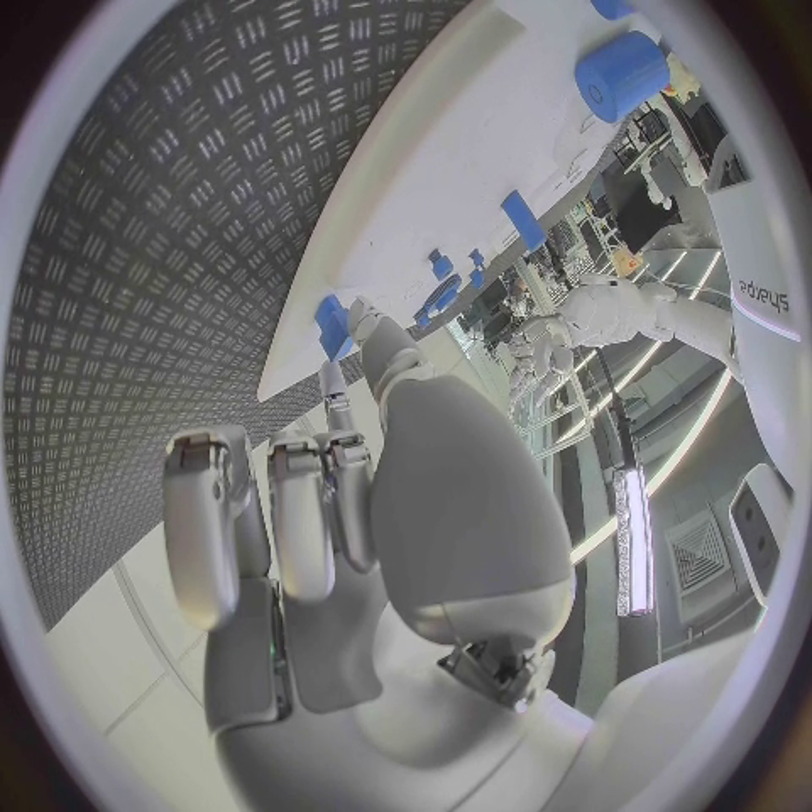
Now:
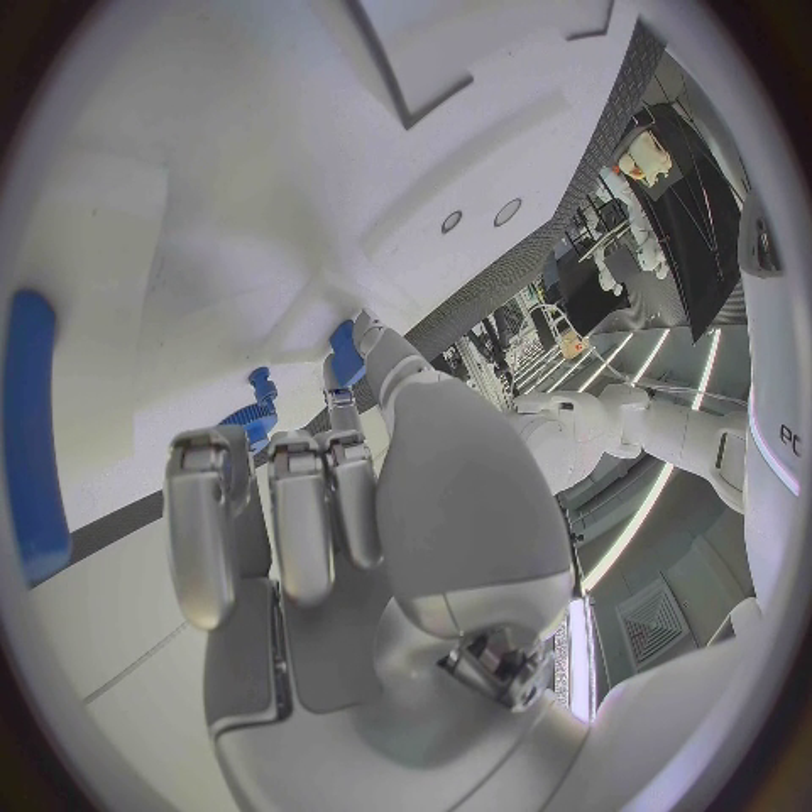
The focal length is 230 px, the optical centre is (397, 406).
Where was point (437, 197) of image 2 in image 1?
[552, 178]
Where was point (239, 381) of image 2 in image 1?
[463, 254]
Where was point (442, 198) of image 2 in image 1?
[553, 178]
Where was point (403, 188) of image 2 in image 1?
[545, 178]
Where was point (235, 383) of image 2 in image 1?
[462, 254]
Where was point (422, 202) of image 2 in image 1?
[548, 181]
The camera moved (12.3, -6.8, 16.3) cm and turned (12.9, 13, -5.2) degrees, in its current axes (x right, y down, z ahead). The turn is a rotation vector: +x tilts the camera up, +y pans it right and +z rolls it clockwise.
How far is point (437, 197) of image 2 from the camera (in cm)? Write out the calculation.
Match in image 1: (552, 178)
Lens distortion: too large to triangulate
Depth ≈ 8.4 cm
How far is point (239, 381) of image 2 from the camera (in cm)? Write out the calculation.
Match in image 1: (463, 254)
Lens distortion: too large to triangulate
Depth ≈ 11.8 cm
